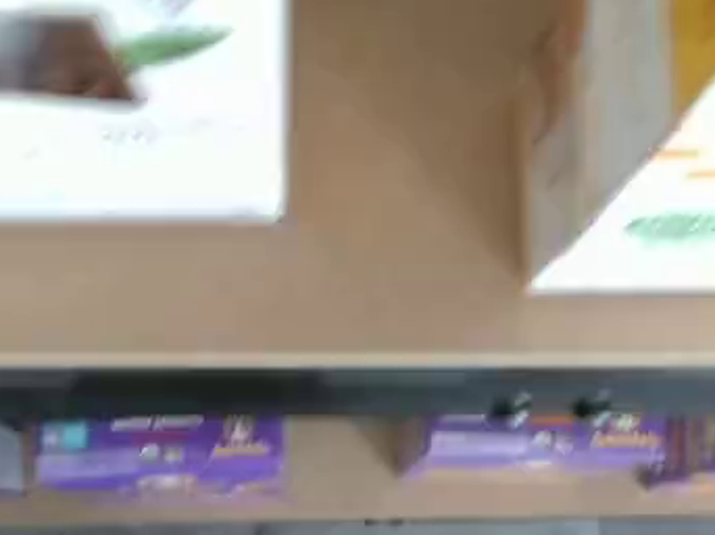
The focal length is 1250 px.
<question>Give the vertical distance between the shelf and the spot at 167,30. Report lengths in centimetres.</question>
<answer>9.4</answer>
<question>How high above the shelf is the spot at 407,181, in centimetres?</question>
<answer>0.0</answer>
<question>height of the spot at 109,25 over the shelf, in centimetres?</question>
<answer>9.6</answer>
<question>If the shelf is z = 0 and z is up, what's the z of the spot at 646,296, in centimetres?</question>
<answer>0.0</answer>
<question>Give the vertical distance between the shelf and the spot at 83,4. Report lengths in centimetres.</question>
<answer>10.2</answer>
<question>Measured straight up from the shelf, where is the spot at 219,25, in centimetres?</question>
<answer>9.5</answer>
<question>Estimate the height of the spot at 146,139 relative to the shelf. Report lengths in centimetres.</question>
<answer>5.2</answer>
